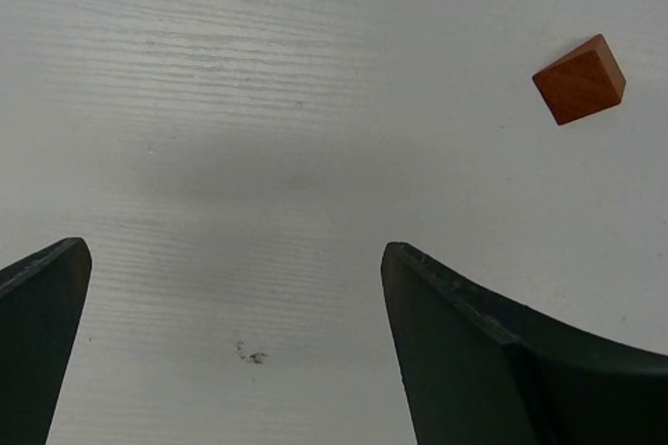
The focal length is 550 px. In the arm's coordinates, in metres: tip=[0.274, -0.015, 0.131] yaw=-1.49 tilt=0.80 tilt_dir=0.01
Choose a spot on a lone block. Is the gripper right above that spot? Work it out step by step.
Lone block: pixel (579, 80)
Going straight down, the gripper lands at: (225, 203)
Gap right in the picture ≈ 0.166 m
Gap up in the picture ≈ 0.061 m
Picture right, in the arm's axes = (cos(yaw), sin(yaw)) = (cos(-1.49), sin(-1.49)) = (0.081, -0.997)
Picture up, in the arm's axes = (-sin(yaw), cos(yaw)) = (0.997, 0.081)
Move = gap right · picture right + gap up · picture up = 0.166 · (0.081, -0.997) + 0.061 · (0.997, 0.081) = (0.074, -0.161) m
New position = tip + move = (0.274, -0.015) + (0.074, -0.161) = (0.348, -0.176) m
Length of the move = √(0.074² + (-0.161)²) = 0.177 m
Lined up (within 0.02 m)? 0.177 ≥ 0.02, so no
